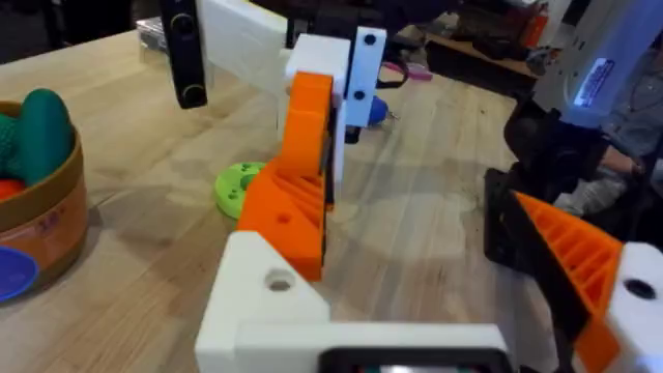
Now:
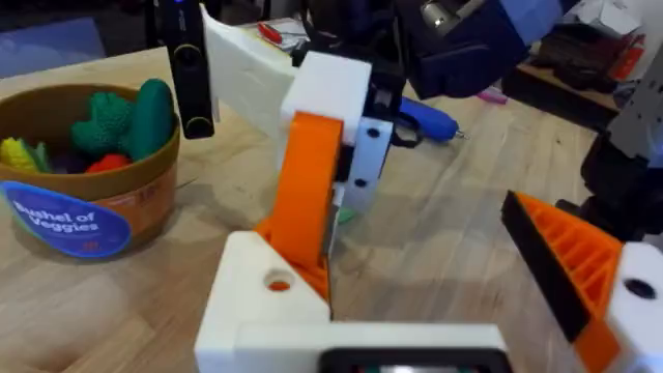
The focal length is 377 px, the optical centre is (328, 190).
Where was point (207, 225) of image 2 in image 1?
[134, 244]
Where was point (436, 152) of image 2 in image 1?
[371, 136]
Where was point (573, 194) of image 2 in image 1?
[500, 162]
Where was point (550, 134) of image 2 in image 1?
[474, 105]
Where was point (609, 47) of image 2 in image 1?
[519, 16]
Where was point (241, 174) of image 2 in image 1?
[167, 182]
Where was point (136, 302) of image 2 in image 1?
[54, 344]
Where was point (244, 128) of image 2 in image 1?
[166, 132]
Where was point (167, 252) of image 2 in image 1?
[87, 281]
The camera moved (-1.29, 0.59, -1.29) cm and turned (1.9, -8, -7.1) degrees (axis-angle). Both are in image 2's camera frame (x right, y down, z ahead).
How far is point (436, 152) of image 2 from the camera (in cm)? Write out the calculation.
Match in image 1: (371, 136)
Lens distortion: small
Corrected for the turn = (371, 136) rotated by (-1.9, 8, 7.1) degrees = (431, 157)
Parallax in x = 431 - 436 = -5 px, too small to triangulate
Depth by eye: about 59.3 cm
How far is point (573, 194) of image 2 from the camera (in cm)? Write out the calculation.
Match in image 1: (500, 162)
Lens distortion: small
Corrected for the turn = (500, 162) rotated by (-1.9, 8, 7.1) degrees = (570, 199)
Parallax in y = 199 - 194 = 5 px, too small to triangulate
Depth by eye: about 58.3 cm
